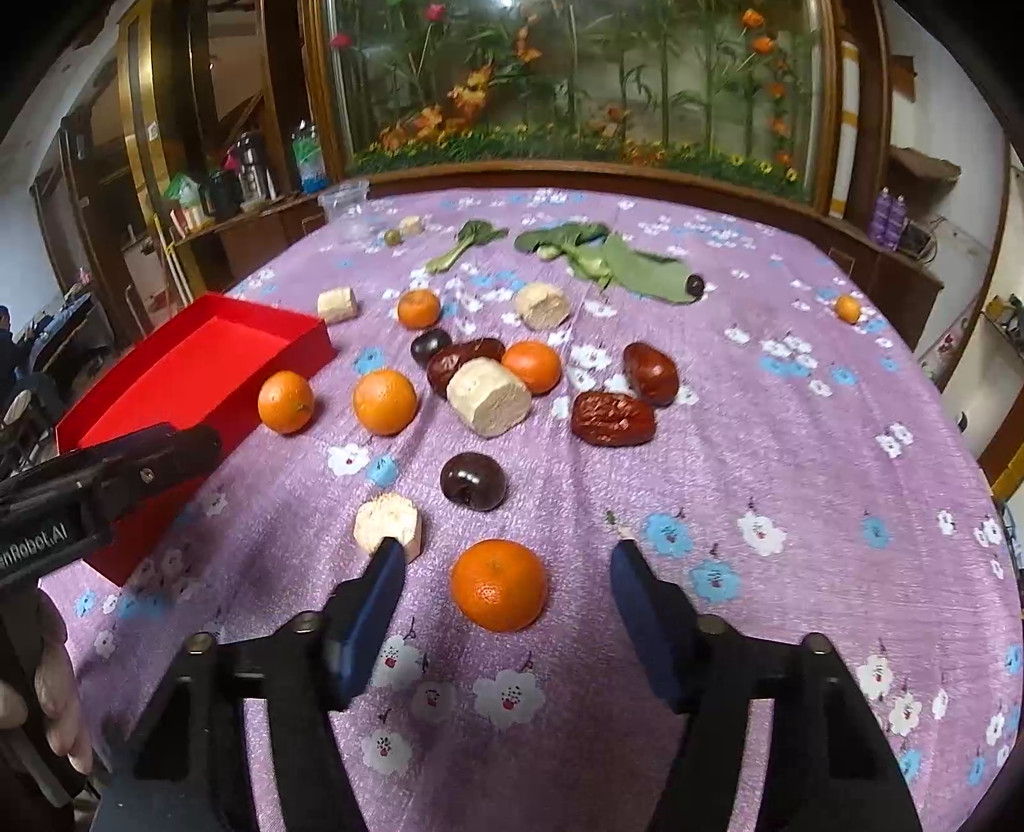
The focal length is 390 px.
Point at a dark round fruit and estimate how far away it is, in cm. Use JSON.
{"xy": [474, 480], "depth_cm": 16.5}
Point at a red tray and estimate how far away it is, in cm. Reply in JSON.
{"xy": [204, 368], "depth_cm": 27.6}
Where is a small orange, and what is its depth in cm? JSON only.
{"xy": [499, 582], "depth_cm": 12.4}
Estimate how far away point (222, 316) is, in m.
0.330
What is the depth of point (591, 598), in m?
0.144
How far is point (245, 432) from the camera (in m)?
0.217
